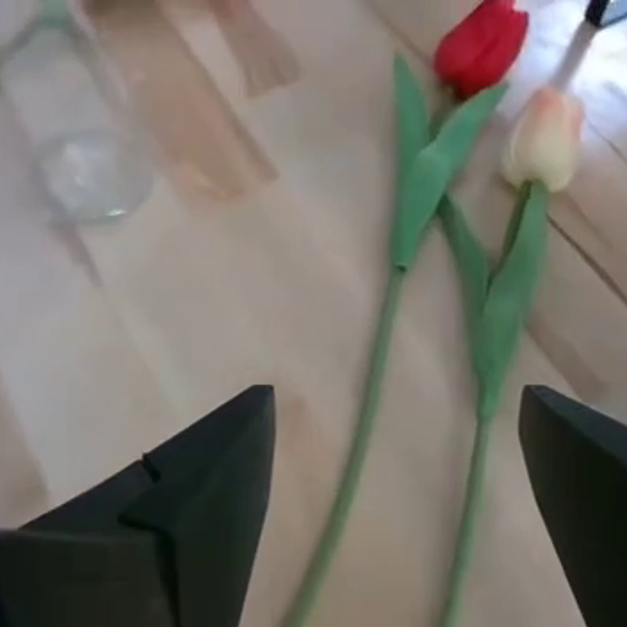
Input: To slide the yellow tulip at column 544, row 148 toward the long leaf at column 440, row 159, which way do I push it, right or left, from the camera's view? Format: JSON
Output: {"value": "left"}
Input: With x increasing toward the image's left edge, which of the long leaf or the yellow tulip at column 544, row 148 has the larger x? Format: JSON
Output: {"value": "the long leaf"}
Input: With scissors working down from the picture's top, which of the red tulip at column 480, row 47 or the long leaf do they reach first? Format: JSON
Output: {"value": "the red tulip"}
